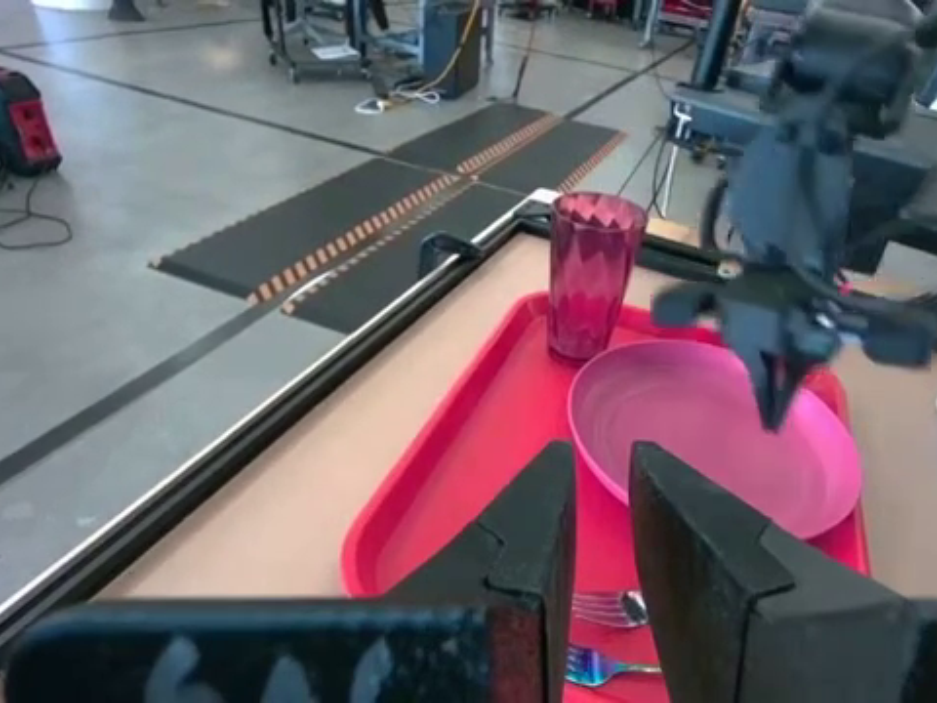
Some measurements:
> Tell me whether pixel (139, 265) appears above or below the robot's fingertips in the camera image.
above
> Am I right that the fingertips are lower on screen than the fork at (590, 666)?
no
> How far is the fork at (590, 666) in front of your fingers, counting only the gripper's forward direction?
8.2 inches
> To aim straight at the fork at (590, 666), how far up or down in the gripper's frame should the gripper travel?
10.3 inches down
